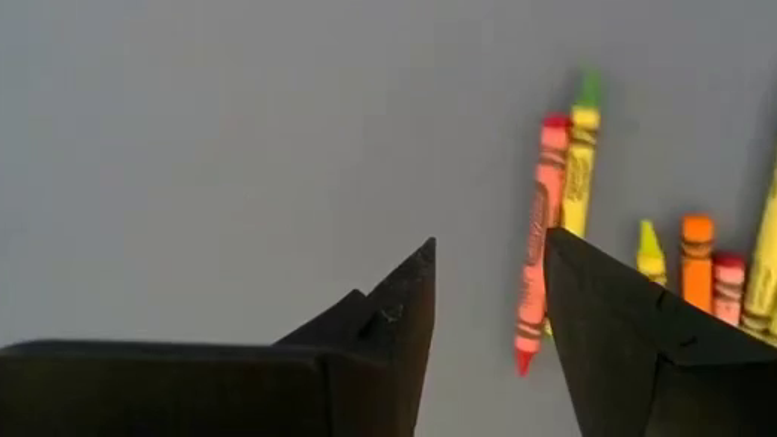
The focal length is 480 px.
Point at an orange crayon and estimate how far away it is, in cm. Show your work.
Position in the image: (548, 185)
Opposite edges: (524, 375), (557, 115)
Size in the image = √((557 − 524)² + (375 − 115)²) = 262 px
Physical size ≈ 9.4 cm
Distance from the camera = focal length × physical size / size in the image = 480 × 9.4 / 262 = 17.2 cm
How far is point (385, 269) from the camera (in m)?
0.182
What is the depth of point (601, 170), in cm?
16.2
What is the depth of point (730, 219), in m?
0.156
